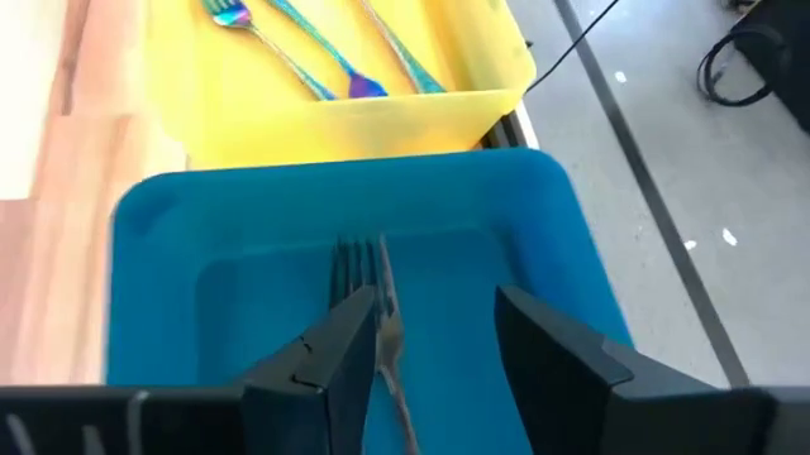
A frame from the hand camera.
(1) Exercise: find the lateral displacement from the fingertips to the yellow tray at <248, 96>. No need to be exact. Don't use digits.
Solution: Left: four inches
(2) Left or right: where is the fork at <363, 87> relative to the jaws?
Solution: Left
(3) How much should the hand move up or down, in its own frame, to line up with the yellow tray? No need to be exact. Don't use digits.
Solution: Up: two inches
(4) Camera frame question: should the TCP go up or down to point at the fork at <363, 87>?
Solution: Up
(5) How far is it, along the gripper's heading, from the fingertips to the yellow tray? No need to be exact. Don't use digits.
Solution: Seven inches
